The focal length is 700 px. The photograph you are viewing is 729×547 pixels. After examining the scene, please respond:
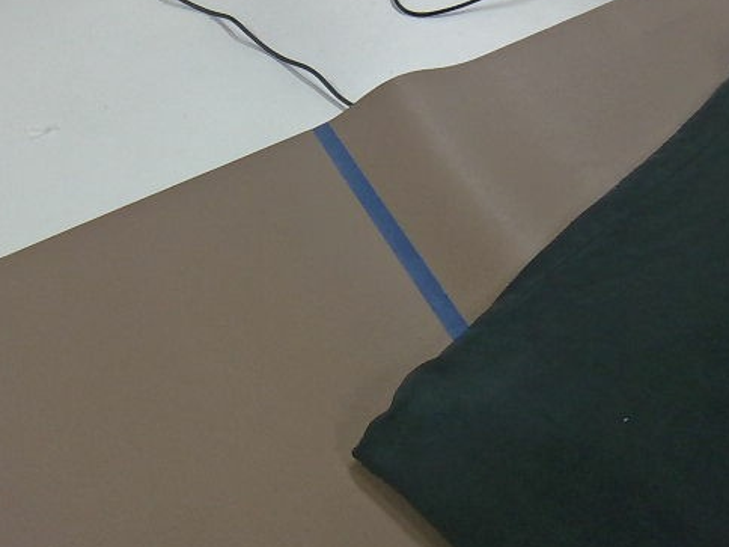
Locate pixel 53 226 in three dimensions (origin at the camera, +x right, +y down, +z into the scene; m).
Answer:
(-0.220, -0.033, 0.500)

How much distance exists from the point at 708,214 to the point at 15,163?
18.74 inches

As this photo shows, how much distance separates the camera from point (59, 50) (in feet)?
1.967

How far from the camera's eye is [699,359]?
0.310 m

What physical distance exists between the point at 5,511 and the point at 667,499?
274 millimetres

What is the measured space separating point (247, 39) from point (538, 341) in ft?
1.317

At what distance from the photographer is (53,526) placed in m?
0.288

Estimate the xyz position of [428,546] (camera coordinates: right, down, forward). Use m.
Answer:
(0.026, 0.109, 0.277)

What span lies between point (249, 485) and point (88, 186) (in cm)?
31.3

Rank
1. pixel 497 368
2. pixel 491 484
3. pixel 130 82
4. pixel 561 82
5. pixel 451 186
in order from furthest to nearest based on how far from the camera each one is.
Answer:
pixel 130 82, pixel 561 82, pixel 451 186, pixel 497 368, pixel 491 484

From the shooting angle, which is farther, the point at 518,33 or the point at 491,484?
the point at 518,33

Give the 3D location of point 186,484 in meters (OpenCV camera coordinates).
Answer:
(-0.075, 0.089, 0.295)

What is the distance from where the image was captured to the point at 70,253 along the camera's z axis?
1.181 ft

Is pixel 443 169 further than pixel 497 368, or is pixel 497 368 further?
pixel 443 169

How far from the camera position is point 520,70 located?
1.351 ft

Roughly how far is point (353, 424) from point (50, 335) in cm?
15.2

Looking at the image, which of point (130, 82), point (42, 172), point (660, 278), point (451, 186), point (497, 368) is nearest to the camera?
point (497, 368)

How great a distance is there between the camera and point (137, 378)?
321 millimetres

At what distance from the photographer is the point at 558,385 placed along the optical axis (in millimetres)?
304

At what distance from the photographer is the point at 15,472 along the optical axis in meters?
0.301

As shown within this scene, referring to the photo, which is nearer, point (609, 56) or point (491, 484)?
point (491, 484)

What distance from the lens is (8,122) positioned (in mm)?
557

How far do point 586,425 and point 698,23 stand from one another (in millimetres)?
275
